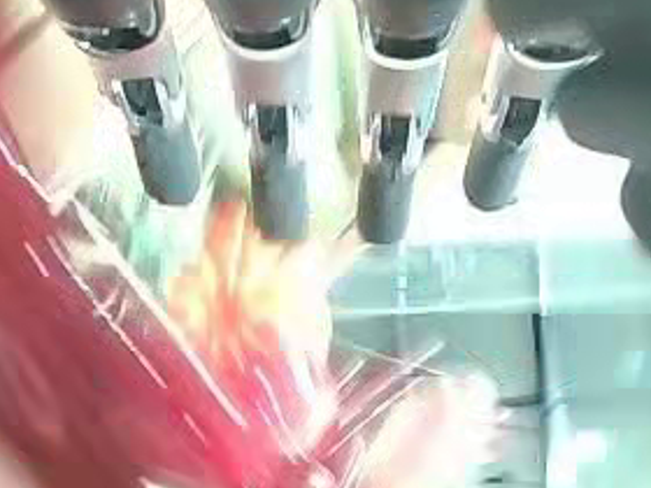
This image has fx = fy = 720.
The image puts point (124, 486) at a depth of 19 cm.
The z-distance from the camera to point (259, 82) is 14 cm.
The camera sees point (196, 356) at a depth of 23 cm.
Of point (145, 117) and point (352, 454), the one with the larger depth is point (352, 454).
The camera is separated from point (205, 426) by 21 cm.
